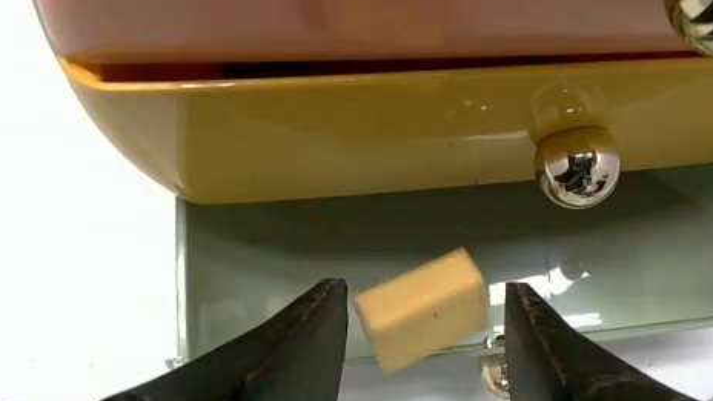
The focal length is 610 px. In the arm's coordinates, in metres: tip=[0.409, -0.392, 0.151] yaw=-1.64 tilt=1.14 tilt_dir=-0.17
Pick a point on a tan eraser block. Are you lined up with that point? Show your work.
Tan eraser block: at (421, 304)
Spot straight below the gripper: (423, 294)
Gap right in the picture ≈ -0.001 m
Gap up in the picture ≈ -0.002 m
Picture right, in the arm's axes = (cos(yaw), sin(yaw)) = (cos(-1.64), sin(-1.64)) = (-0.069, -0.998)
Picture up, in the arm's axes = (-sin(yaw), cos(yaw)) = (0.998, -0.069)
Move = gap right × picture right + gap up × picture up = -0.001 × (-0.069, -0.998) + (-0.002) × (0.998, -0.069) = (-0.002, 0.001) m
Target = tip + move = (0.409, -0.392) + (-0.002, 0.001) = (0.407, -0.391) m
Length of the move = √((-0.002)² + 0.001²) = 0.002 m
Lined up (within 0.02 m)? 0.002 < 0.02, so yes
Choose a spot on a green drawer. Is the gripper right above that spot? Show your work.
Green drawer: at (272, 268)
Spot straight below the gripper: (423, 294)
Gap right in the picture ≈ -0.039 m
Gap up in the picture ≈ 0.012 m
Picture right, in the arm's axes = (cos(yaw), sin(yaw)) = (cos(-1.64), sin(-1.64)) = (-0.069, -0.998)
Picture up, in the arm's axes = (-sin(yaw), cos(yaw)) = (0.998, -0.069)
Move = gap right × picture right + gap up × picture up = -0.039 × (-0.069, -0.998) + 0.012 × (0.998, -0.069) = (0.015, 0.038) m
Target = tip + move = (0.409, -0.392) + (0.015, 0.038) = (0.424, -0.354) m
Length of the move = √(0.015² + 0.038²) = 0.041 m
Lined up (within 0.02 m)? 0.041 ≥ 0.02, so no
